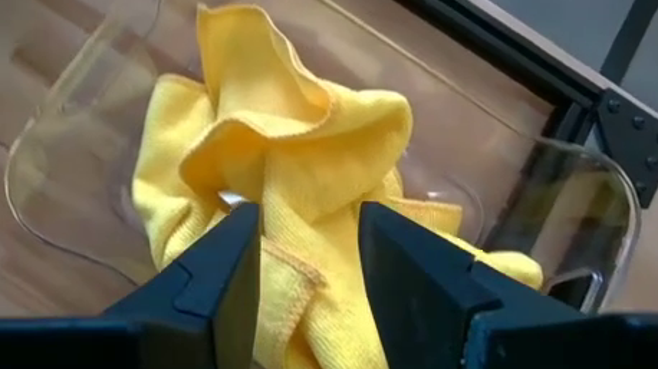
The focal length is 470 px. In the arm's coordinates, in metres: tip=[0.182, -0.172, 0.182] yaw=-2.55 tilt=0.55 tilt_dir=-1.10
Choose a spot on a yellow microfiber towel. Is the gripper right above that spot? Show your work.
Yellow microfiber towel: pixel (279, 138)
Going straight down, the gripper lands at: (279, 226)
Error right in the picture: about 0.000 m
Error up in the picture: about 0.040 m
Picture right, in the arm's axes = (cos(yaw), sin(yaw)) = (cos(-2.55), sin(-2.55)) = (-0.830, -0.558)
Picture up, in the arm's axes = (-sin(yaw), cos(yaw)) = (0.558, -0.830)
Move = error right * picture right + error up * picture up = 0.000 * (-0.830, -0.558) + 0.040 * (0.558, -0.830) = (0.022, -0.033) m
Goal = tip + move = (0.182, -0.172) + (0.022, -0.033) = (0.204, -0.205) m
Length of the move = sqrt(0.022^2 + (-0.033)^2) = 0.040 m
Lined up (within 0.02 m)? 0.040 >= 0.02, so no
